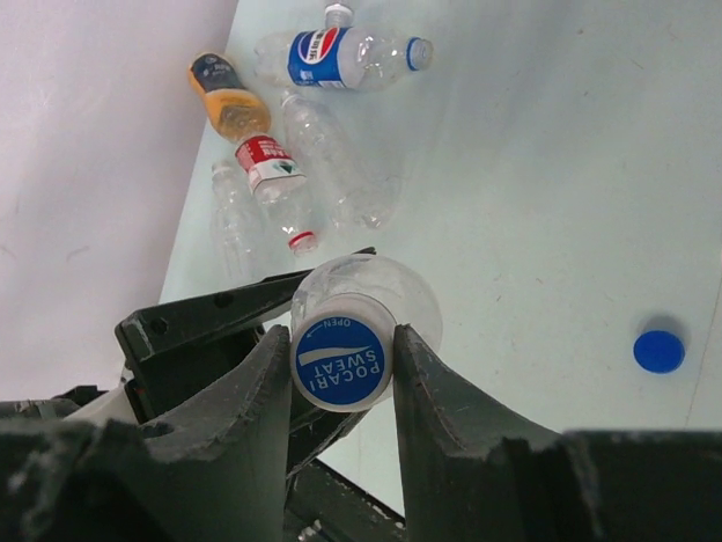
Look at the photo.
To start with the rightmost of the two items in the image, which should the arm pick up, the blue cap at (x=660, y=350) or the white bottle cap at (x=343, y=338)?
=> the blue cap
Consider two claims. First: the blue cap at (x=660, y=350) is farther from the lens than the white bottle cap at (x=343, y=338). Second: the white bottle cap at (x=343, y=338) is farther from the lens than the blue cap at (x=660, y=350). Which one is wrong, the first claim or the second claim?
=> the second claim
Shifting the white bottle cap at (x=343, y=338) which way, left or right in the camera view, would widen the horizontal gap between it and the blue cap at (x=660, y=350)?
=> left
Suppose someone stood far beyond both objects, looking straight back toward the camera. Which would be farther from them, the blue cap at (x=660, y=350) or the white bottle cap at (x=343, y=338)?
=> the white bottle cap
